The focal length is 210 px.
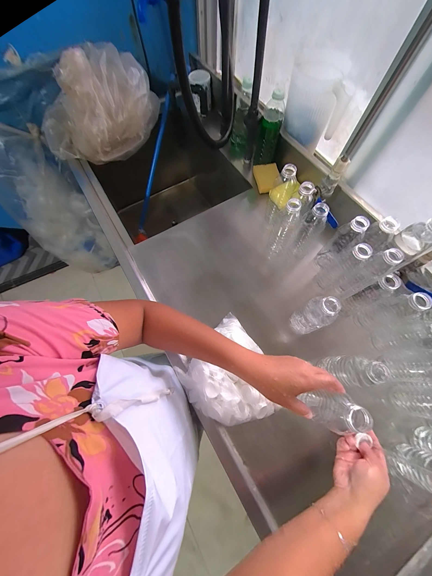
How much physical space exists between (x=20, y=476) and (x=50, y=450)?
0.81 inches

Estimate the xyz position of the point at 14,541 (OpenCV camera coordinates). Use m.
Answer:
(-0.131, 0.165, 0.138)

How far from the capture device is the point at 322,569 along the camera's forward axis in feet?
0.92

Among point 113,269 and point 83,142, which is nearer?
point 83,142

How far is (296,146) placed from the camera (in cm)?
65.1

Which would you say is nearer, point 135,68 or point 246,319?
point 246,319

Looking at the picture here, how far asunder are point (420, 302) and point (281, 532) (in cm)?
44.0

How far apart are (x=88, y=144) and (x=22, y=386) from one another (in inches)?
35.24

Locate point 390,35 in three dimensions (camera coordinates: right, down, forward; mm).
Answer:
(369, -533, 448)

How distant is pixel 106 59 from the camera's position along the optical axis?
64.3 cm

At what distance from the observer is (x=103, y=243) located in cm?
135.3

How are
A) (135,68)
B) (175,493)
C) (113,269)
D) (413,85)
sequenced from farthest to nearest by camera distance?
(113,269) → (135,68) → (413,85) → (175,493)

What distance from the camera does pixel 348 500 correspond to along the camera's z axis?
0.33 m

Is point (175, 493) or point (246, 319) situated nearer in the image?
point (175, 493)

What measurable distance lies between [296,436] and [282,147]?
79.1cm

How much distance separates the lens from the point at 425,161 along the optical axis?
1.549 feet

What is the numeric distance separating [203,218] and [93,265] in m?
1.22

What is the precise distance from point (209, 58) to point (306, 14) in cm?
47.1

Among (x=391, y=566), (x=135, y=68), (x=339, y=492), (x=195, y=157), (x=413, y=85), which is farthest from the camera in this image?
(x=195, y=157)

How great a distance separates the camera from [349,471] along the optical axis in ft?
1.18

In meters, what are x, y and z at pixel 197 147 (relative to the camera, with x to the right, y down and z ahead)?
(-0.095, -0.707, 1.067)

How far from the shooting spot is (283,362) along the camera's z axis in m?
0.33

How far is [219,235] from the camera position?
2.057 feet
